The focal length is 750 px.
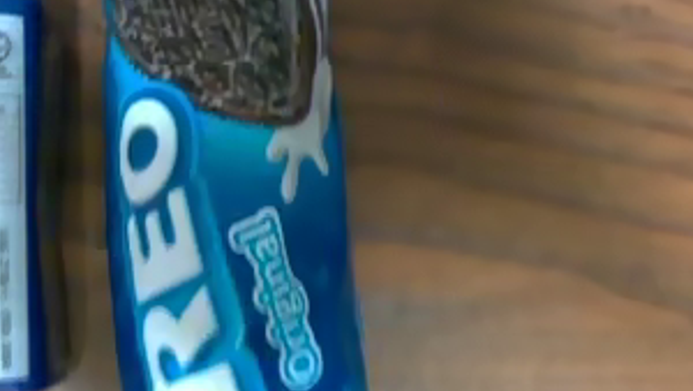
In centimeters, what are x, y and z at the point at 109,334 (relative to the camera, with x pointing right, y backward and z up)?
(-5.1, -16.7, -3.0)

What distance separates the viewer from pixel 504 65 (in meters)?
0.180

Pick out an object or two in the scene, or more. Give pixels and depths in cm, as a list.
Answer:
- Oreo packet [234, 283]: 13.0 cm

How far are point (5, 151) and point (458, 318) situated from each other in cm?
9.9

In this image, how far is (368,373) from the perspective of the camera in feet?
0.558

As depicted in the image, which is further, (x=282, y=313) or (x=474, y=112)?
(x=474, y=112)

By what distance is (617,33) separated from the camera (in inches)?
7.19

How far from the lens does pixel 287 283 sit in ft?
0.435

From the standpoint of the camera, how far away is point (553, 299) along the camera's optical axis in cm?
17.4

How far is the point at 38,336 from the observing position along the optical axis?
0.478 feet

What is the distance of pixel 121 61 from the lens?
137 mm

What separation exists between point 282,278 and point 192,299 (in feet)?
0.051

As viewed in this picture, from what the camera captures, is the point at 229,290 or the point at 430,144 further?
the point at 430,144

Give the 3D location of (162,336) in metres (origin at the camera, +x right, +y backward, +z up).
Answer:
(-0.031, -0.132, -0.024)

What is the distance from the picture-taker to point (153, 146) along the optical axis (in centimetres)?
13.3

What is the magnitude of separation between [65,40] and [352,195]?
70 millimetres

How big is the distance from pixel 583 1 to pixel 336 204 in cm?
8.8

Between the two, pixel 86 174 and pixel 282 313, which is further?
pixel 86 174
